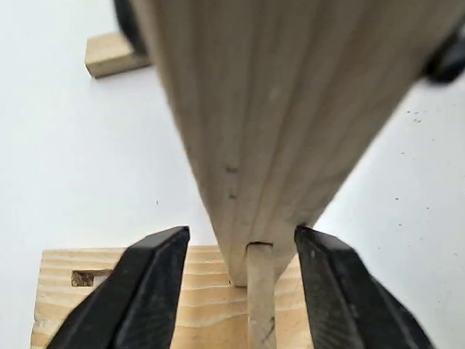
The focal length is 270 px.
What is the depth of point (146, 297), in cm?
6.4
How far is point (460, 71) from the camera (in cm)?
5.0
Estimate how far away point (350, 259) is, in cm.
6.8
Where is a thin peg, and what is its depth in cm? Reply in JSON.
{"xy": [259, 332], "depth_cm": 10.1}
